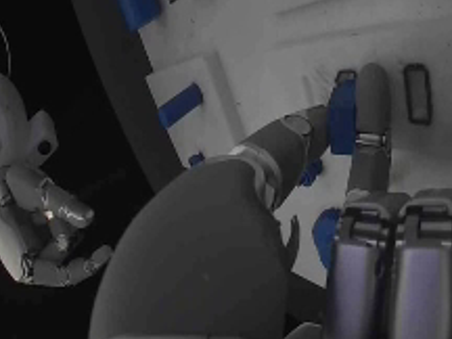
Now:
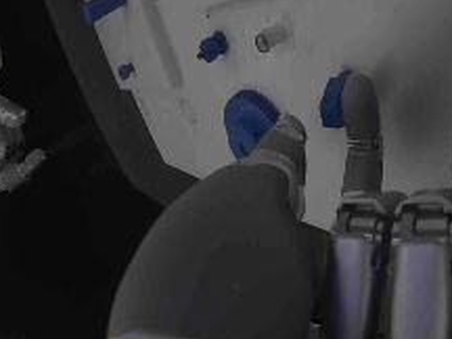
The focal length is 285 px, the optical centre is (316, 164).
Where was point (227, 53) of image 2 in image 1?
[322, 176]
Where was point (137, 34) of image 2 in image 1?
[213, 134]
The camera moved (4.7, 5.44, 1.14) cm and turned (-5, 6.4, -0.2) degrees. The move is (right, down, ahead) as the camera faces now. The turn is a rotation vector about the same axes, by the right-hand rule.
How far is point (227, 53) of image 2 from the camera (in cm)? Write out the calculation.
Same point in image 1: (322, 176)
Lens distortion: too large to triangulate
Depth by eye ~ 19.9 cm
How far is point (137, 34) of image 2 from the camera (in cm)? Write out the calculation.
Same point in image 1: (213, 134)
Lens distortion: too large to triangulate
Depth by eye ~ 23.0 cm
